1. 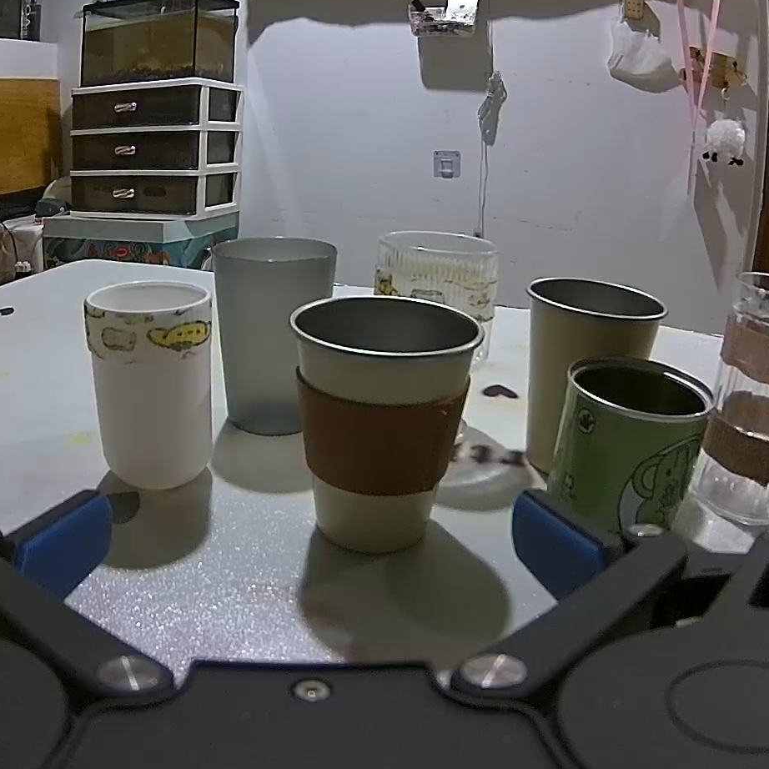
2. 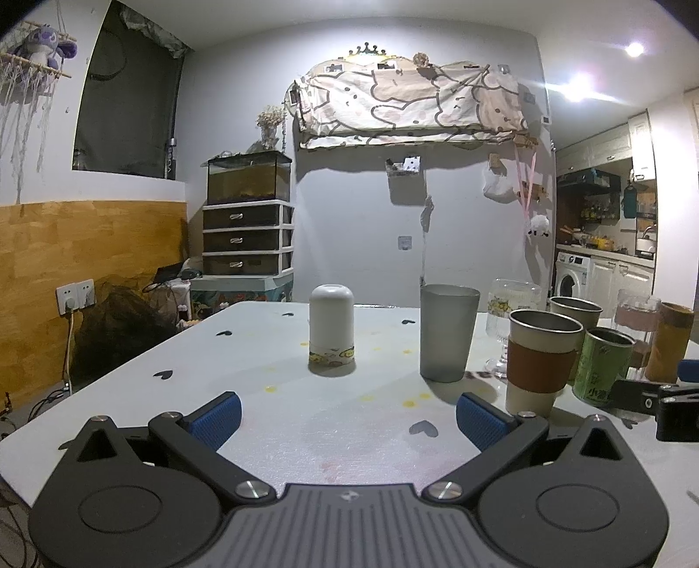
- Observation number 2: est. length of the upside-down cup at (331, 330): 11.2cm
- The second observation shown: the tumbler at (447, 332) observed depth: 37.7cm
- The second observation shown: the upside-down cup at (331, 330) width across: 6.1cm
